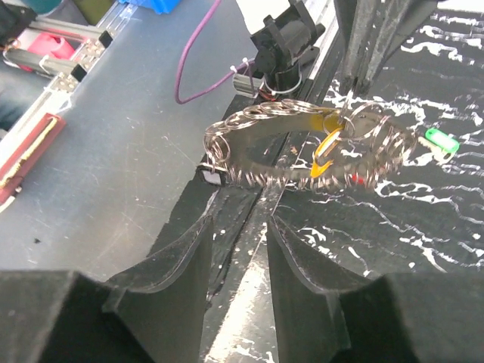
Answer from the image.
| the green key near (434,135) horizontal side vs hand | right |
